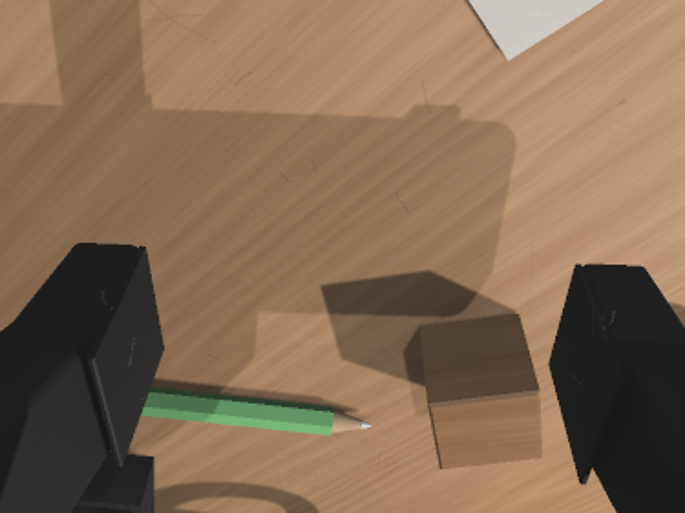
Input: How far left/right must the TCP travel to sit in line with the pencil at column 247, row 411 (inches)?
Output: Left 1.8 inches
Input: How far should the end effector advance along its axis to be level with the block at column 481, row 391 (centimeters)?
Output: Approximately 6.6 centimeters
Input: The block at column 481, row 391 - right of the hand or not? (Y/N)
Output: Y
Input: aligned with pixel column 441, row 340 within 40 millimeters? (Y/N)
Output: N
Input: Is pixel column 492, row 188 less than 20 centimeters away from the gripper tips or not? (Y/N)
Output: Y
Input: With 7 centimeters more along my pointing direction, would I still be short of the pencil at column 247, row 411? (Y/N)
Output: Y
